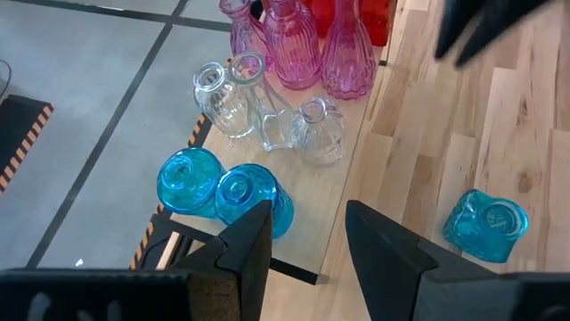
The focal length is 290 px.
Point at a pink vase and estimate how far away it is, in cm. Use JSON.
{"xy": [289, 27], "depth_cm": 31.3}
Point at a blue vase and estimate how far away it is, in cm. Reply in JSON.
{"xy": [485, 226], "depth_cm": 32.1}
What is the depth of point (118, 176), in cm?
161.2
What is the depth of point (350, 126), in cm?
35.8
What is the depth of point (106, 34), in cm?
212.0
